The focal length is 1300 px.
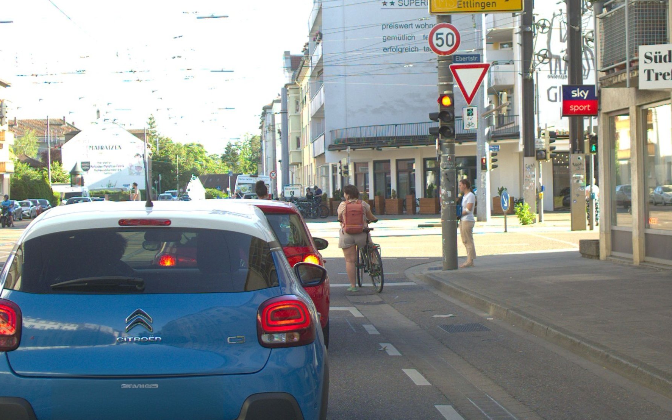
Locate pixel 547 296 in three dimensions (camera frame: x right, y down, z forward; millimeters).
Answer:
(2726, 1108, 16732)

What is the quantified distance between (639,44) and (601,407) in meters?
11.1

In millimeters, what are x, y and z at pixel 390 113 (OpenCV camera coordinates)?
(3094, -5492, 73998)

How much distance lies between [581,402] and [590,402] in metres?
0.09

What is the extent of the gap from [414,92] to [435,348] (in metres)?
61.6

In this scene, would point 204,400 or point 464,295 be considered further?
point 464,295

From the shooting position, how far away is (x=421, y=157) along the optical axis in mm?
71473

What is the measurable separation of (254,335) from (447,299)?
13230mm

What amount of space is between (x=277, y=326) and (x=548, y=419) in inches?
145

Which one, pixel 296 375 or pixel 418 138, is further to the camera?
pixel 418 138

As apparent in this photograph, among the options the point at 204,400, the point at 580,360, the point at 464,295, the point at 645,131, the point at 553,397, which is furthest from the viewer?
the point at 645,131

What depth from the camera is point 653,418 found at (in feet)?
28.3

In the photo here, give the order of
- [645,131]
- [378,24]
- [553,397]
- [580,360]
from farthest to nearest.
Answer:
[378,24], [645,131], [580,360], [553,397]

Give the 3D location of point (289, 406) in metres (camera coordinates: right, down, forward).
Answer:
(-0.20, 0.84, 5.58)

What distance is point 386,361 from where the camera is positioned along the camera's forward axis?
1200 cm

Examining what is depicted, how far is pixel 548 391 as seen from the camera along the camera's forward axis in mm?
9988

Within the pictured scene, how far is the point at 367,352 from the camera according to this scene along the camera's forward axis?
41.4 feet

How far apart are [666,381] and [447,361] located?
110 inches

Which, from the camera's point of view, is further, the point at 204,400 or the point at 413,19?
the point at 413,19

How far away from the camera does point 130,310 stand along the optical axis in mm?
5623

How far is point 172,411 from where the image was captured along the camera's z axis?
18.1 feet

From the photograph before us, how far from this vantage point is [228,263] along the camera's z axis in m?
5.88

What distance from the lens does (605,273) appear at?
20211 mm
